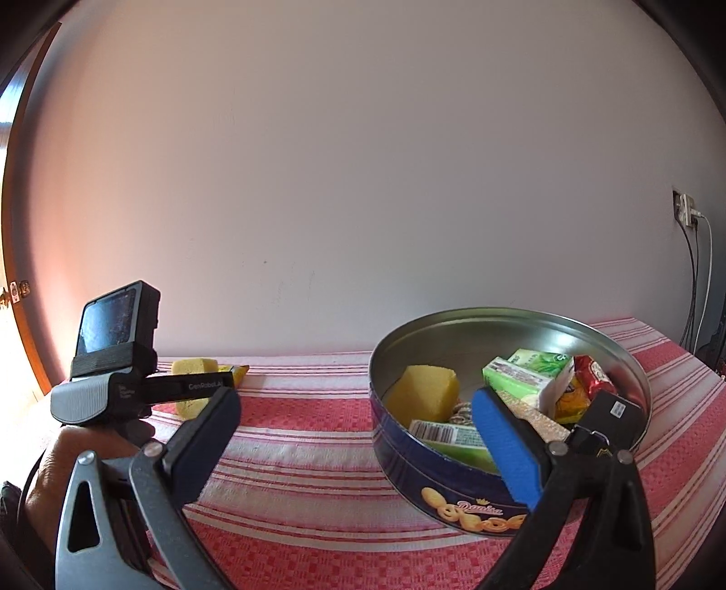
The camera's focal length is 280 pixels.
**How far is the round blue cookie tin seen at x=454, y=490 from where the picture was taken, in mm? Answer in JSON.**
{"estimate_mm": 117}

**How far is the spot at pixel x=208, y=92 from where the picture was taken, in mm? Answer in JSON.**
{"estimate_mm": 272}

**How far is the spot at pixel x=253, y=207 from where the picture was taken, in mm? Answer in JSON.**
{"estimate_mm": 336}

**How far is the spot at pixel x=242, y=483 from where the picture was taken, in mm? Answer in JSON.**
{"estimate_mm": 178}

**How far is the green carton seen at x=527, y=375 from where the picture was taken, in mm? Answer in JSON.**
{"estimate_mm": 182}

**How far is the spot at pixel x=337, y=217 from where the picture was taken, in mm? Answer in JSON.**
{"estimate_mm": 335}

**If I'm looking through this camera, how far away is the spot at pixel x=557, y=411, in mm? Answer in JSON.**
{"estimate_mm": 178}

